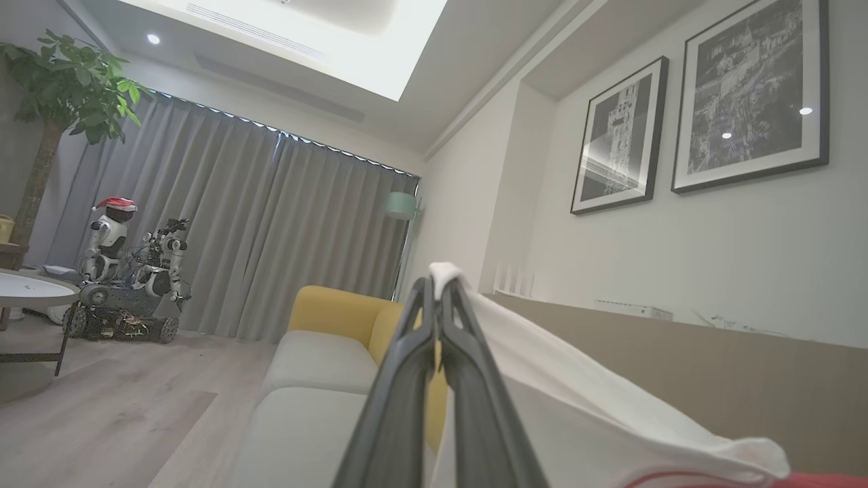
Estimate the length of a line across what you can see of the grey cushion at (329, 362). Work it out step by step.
Physical size ≈ 54.1 cm
Edge pixels: (271, 364), (373, 361)
Apparent size = √((373 − 271)² + (364 − 361)²) = 102 px
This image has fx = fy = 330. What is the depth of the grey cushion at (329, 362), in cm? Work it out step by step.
Depth = focal length × physical size / apparent size = 330 × 54.1 / 102 = 175.0 cm
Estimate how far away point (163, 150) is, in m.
2.968
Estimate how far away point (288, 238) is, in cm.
330.2
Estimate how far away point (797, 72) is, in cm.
85.0
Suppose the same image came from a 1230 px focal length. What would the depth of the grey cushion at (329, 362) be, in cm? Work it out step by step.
Depth = focal length × physical size / apparent size = 1230 × 54.1 / 102 = 652.4 cm
